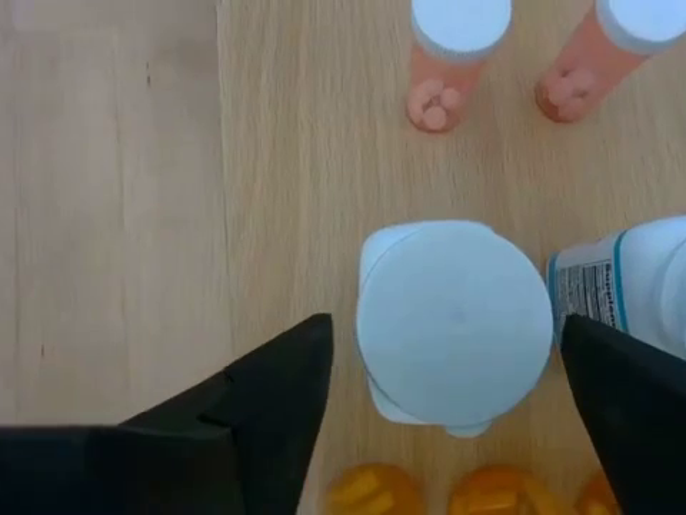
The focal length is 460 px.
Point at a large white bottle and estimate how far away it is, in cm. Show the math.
Position in the image: (455, 322)
Endpoints: (356, 328), (552, 328)
Size in pixels = 552 − 356 = 196 px
Physical size ≈ 3.7 cm
Distance = focal length × physical size ÷ size in pixels = 460 × 3.7 ÷ 196 = 8.7 cm
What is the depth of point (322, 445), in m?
0.164
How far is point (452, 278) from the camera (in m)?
0.087
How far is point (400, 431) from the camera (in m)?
0.165
